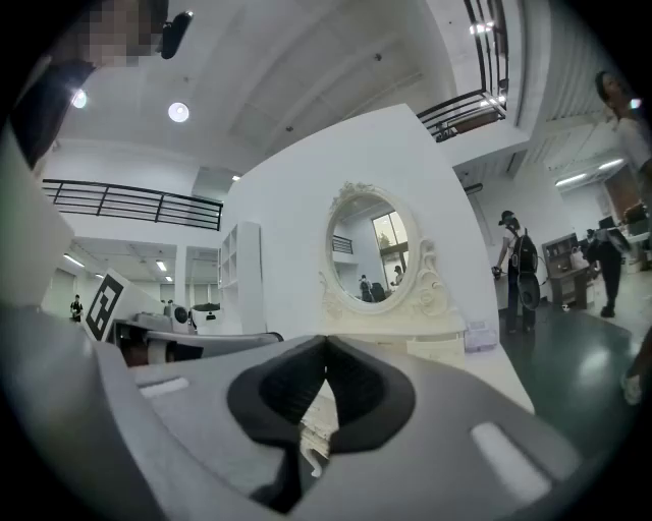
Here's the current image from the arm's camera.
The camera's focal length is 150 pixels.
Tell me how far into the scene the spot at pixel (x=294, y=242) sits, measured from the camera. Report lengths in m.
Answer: 1.195 m
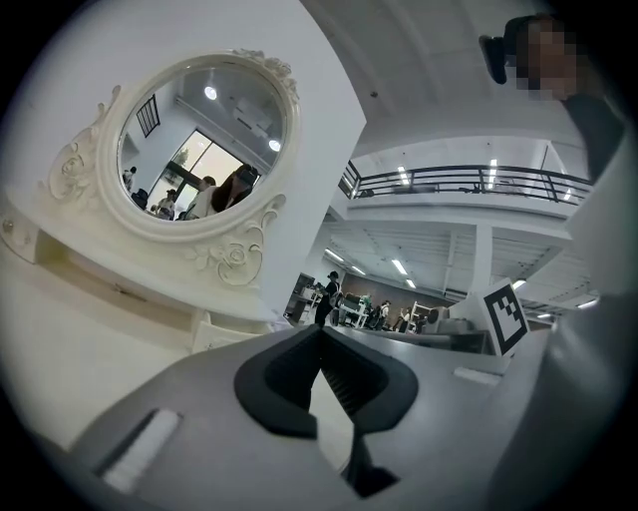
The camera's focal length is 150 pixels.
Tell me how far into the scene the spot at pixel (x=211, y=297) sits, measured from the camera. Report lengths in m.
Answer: 0.281 m
